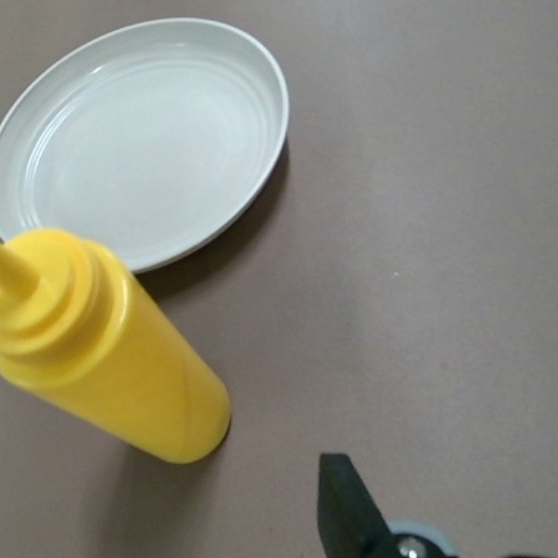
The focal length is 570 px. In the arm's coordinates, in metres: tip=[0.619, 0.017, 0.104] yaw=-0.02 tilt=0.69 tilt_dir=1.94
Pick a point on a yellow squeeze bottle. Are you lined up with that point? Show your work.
Yellow squeeze bottle: at (65, 323)
Spot straight below the gripper: (240, 503)
Offset right in the picture ~ -0.010 m
Offset up in the picture ~ 0.029 m
Picture right, in the arm's axes = (cos(yaw), sin(yaw)) = (cos(-0.02), sin(-0.02)) = (1.000, -0.020)
Picture up, in the arm's axes = (-sin(yaw), cos(yaw)) = (0.020, 1.000)
Move = offset right * picture right + offset up * picture up = -0.010 * (1.000, -0.020) + 0.029 * (0.020, 1.000) = (-0.009, 0.029) m
Goal = tip + move = (0.619, 0.017) + (-0.009, 0.029) = (0.610, 0.046) m
Distance to move = sqrt((-0.009)**2 + 0.029**2) = 0.030 m
Lined up (within 0.02 m)? 0.030 >= 0.02, so no
